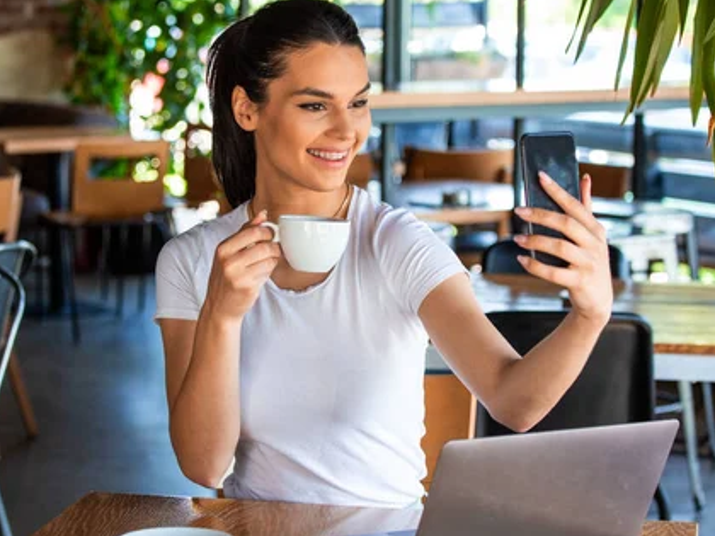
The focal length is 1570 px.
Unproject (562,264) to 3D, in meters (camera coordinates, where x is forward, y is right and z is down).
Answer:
(1.76, 0.23, 0.00)

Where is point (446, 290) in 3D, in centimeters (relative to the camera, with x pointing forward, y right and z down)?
(215, 12, 3)

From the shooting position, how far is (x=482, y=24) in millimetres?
5990

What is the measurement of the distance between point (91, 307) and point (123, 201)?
0.77 metres

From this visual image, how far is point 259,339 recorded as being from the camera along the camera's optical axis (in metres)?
2.16

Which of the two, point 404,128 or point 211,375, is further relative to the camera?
point 404,128

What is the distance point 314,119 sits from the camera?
2152 millimetres

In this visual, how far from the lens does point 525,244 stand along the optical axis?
171cm

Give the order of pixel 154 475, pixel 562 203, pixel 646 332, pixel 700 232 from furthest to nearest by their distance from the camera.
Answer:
pixel 700 232 > pixel 154 475 > pixel 646 332 > pixel 562 203

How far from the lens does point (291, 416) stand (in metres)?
2.14

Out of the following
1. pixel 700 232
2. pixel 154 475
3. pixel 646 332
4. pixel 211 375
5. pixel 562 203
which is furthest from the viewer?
pixel 700 232

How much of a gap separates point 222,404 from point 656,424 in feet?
2.12

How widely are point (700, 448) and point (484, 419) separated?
7.14ft

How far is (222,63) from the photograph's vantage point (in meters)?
2.33

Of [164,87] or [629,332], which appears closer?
[629,332]

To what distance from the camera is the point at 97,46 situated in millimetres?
8855

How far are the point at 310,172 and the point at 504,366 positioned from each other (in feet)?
1.24

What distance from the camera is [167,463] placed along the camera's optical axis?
4.96 meters

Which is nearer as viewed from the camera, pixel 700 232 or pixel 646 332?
pixel 646 332

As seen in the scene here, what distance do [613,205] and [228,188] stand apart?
3.45 meters

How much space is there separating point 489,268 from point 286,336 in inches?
77.8

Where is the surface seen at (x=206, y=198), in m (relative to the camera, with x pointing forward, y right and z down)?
(7.57, -0.73, -0.34)

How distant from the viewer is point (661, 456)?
5.45 ft
